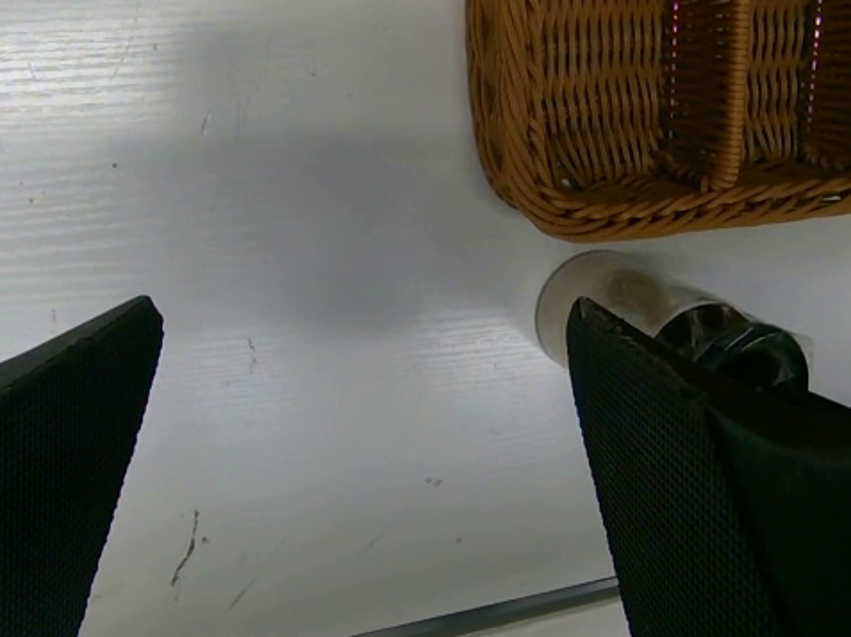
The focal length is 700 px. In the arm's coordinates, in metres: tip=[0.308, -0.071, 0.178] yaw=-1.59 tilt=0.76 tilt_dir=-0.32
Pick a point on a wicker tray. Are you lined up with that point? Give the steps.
Wicker tray: at (666, 88)
Where the gripper would land if it went straight down: (270, 203)
Gap right in the picture ≈ 0.187 m
Gap up in the picture ≈ 0.053 m
Picture right, in the arm's axes = (cos(yaw), sin(yaw)) = (cos(-1.59), sin(-1.59)) = (-0.019, -1.000)
Picture up, in the arm's axes = (-sin(yaw), cos(yaw)) = (1.000, -0.019)
Move = gap right * picture right + gap up * picture up = 0.187 * (-0.019, -1.000) + 0.053 * (1.000, -0.019) = (0.049, -0.188) m
New position = tip + move = (0.308, -0.071) + (0.049, -0.188) = (0.357, -0.259) m
Distance to move = sqrt(0.049^2 + (-0.188)^2) = 0.194 m
Lined up (within 0.02 m)? 0.194 >= 0.02, so no
